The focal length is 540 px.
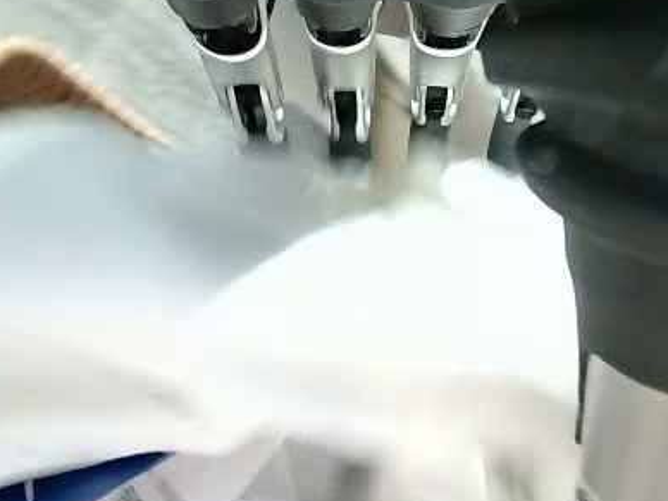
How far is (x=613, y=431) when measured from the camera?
80 mm

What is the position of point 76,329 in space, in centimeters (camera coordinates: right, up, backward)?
(-6.2, -2.0, -13.7)

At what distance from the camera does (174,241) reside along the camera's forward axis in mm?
147

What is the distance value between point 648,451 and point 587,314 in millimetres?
24

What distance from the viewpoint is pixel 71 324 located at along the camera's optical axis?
13.7 cm

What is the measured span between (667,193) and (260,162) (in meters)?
0.117

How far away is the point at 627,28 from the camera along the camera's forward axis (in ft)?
0.163

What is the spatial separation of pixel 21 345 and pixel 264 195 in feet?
0.231

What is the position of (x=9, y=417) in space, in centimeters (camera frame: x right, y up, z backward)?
(-8.2, -4.3, -14.3)

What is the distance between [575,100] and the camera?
0.190 feet

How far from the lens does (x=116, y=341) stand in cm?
13.7

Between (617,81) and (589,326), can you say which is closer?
(617,81)

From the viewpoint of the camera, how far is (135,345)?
138mm

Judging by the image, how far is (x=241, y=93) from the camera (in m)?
0.143

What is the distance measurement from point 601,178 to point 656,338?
0.025 m
